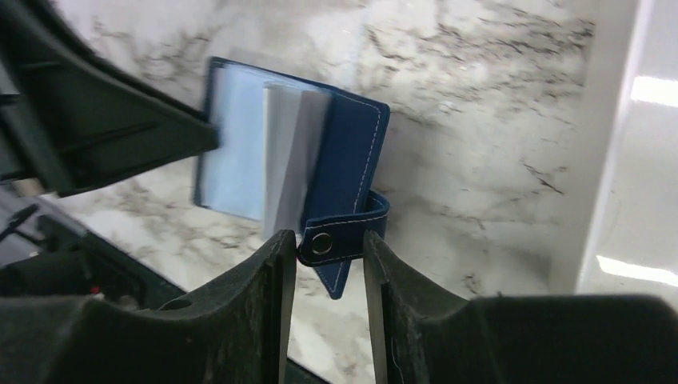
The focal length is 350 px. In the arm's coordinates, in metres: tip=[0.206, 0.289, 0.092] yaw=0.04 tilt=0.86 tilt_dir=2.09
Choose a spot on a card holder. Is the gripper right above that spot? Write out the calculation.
Card holder: at (337, 207)
Spot straight below the gripper: (328, 238)
Gap right in the picture ≈ -0.023 m (measured parallel to the ground, though from here the point appears right of the landing spot)
Gap up in the picture ≈ 0.004 m
Picture right, in the arm's axes = (cos(yaw), sin(yaw)) = (cos(0.04), sin(0.04)) = (0.999, 0.040)
Picture up, in the arm's axes = (-sin(yaw), cos(yaw)) = (-0.040, 0.999)
Move = gap right * picture right + gap up * picture up = -0.023 * (0.999, 0.040) + 0.004 * (-0.040, 0.999) = (-0.023, 0.003) m
New position = tip + move = (0.206, 0.289) + (-0.023, 0.003) = (0.183, 0.292) m
Length of the move = sqrt((-0.023)^2 + 0.003^2) = 0.023 m
Lined up (within 0.02 m)? 0.023 >= 0.02, so no
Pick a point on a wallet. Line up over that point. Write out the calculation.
Wallet: at (272, 110)
Spot straight below the gripper: (328, 238)
Gap right in the picture ≈ -0.052 m
Gap up in the picture ≈ 0.059 m
Picture right, in the arm's axes = (cos(yaw), sin(yaw)) = (cos(0.04), sin(0.04)) = (0.999, 0.040)
Picture up, in the arm's axes = (-sin(yaw), cos(yaw)) = (-0.040, 0.999)
Move = gap right * picture right + gap up * picture up = -0.052 * (0.999, 0.040) + 0.059 * (-0.040, 0.999) = (-0.054, 0.057) m
New position = tip + move = (0.206, 0.289) + (-0.054, 0.057) = (0.152, 0.346) m
Length of the move = sqrt((-0.054)^2 + 0.057^2) = 0.079 m
Lined up to begin with (within 0.02 m)? 0.079 >= 0.02, so no
